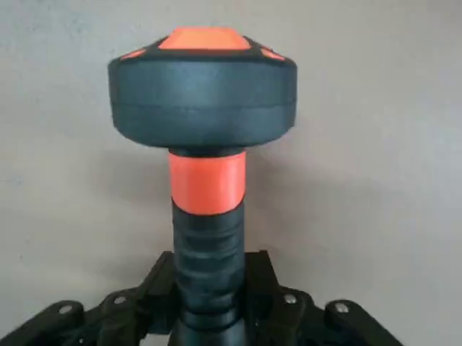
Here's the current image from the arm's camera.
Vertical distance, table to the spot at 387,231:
0.0 cm.
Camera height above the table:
18.1 cm.
